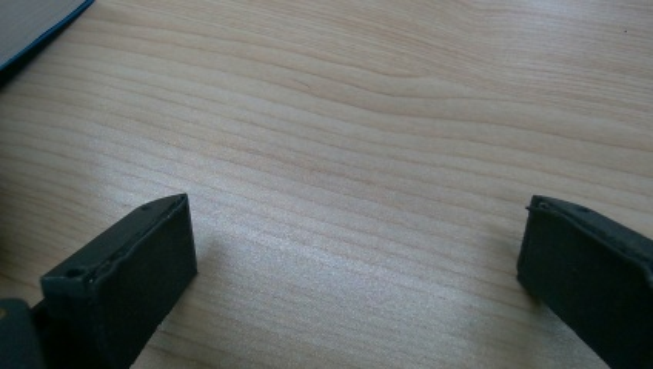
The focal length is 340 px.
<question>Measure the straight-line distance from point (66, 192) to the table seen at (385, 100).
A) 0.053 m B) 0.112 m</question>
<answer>B</answer>
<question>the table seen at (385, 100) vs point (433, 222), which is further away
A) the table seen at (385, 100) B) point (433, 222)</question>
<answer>A</answer>
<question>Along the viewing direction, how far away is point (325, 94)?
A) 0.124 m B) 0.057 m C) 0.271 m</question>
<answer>A</answer>
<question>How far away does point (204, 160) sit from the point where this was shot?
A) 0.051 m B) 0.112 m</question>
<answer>B</answer>
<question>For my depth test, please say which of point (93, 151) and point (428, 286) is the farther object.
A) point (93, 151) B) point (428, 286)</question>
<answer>A</answer>
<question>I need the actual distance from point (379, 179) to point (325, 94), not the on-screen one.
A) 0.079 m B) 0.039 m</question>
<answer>B</answer>
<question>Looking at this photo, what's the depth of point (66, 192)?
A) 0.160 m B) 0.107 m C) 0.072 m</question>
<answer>B</answer>
